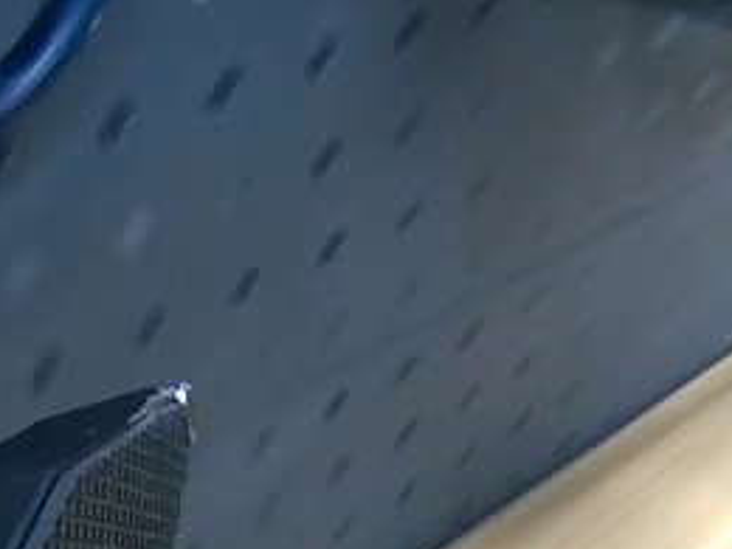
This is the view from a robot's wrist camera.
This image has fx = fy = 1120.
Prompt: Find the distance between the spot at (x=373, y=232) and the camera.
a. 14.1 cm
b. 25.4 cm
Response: b.

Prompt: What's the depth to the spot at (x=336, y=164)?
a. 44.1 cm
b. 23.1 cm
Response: b.

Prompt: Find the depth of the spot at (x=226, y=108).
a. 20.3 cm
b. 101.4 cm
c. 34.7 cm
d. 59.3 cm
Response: a.

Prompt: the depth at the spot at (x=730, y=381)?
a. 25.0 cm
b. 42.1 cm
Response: b.

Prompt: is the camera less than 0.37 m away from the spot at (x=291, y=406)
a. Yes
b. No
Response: a.

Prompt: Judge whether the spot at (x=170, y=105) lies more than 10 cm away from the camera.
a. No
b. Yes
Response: b.

